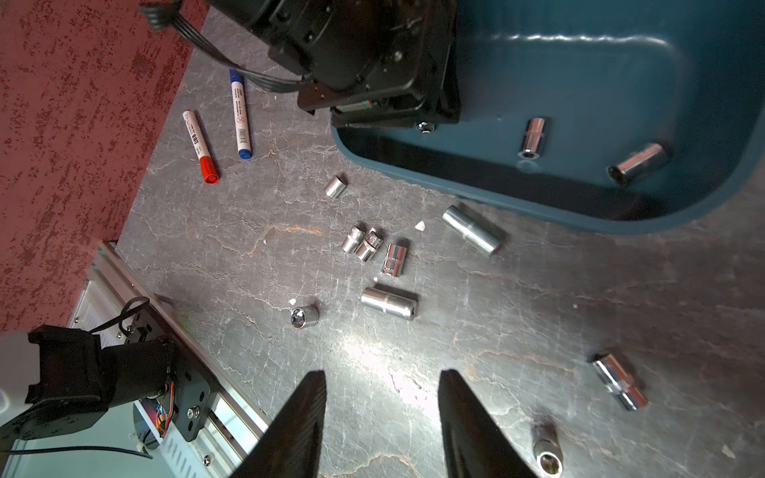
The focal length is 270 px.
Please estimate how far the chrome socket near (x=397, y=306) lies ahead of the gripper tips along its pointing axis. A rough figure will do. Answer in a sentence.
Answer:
Measured along the approach axis, the fingertips are short of the chrome socket near (x=397, y=306) by 5 inches.
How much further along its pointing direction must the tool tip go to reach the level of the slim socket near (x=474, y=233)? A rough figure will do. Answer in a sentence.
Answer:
Only counting the approach direction, the slim socket near (x=474, y=233) is forward of the fingertip plane by 5 inches.
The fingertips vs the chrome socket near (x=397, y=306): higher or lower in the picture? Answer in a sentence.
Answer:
The fingertips are lower in the picture.
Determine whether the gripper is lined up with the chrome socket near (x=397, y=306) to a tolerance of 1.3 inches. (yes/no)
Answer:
No
